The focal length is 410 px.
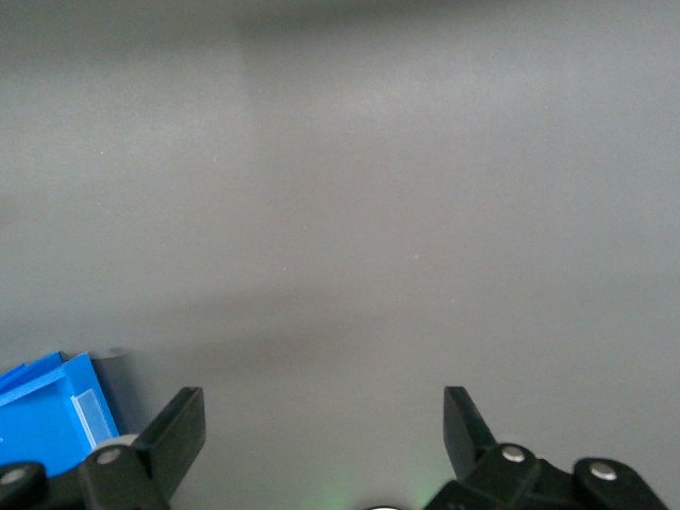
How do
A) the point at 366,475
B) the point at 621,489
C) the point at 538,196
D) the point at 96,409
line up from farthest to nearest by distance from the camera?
the point at 366,475 → the point at 96,409 → the point at 538,196 → the point at 621,489

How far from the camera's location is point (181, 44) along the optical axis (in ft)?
1.730

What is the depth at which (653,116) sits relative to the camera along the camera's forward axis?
546 mm

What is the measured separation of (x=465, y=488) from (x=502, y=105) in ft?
1.817

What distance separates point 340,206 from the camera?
22.52 inches

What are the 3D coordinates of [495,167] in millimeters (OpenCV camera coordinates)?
(209, -122, 561)

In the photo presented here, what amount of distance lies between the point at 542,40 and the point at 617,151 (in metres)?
0.182

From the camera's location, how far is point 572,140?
553 mm

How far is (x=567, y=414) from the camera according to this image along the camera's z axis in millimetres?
640

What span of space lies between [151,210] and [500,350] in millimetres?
548

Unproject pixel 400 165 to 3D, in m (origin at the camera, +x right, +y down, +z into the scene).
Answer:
(0.078, -0.125, 0.560)

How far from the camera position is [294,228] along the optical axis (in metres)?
0.579

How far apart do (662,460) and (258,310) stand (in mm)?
687

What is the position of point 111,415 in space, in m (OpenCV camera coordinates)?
(-0.355, 0.244, 0.623)

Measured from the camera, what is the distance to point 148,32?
524 mm

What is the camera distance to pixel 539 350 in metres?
0.618

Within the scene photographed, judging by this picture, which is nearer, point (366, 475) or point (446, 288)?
point (446, 288)

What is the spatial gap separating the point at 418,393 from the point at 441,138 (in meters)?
0.379

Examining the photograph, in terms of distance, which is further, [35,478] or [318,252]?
[318,252]

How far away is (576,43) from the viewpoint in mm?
527

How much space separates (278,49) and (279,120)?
8.9 centimetres

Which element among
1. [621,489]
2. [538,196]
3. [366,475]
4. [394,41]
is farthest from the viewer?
[366,475]
